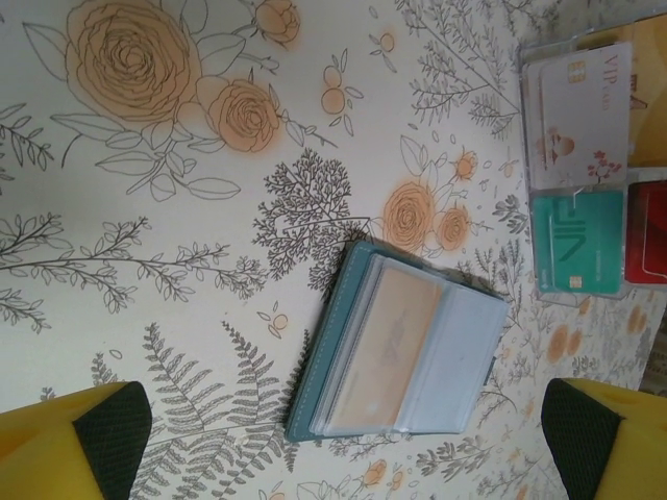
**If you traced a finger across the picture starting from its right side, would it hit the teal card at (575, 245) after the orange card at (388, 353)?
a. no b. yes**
a.

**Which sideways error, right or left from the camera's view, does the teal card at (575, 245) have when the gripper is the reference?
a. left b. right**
b.

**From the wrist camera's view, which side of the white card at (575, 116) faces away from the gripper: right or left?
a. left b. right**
b.

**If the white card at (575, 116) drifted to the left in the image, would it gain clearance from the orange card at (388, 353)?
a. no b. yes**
a.

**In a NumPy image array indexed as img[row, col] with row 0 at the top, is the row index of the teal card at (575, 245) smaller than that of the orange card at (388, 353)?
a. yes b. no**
a.

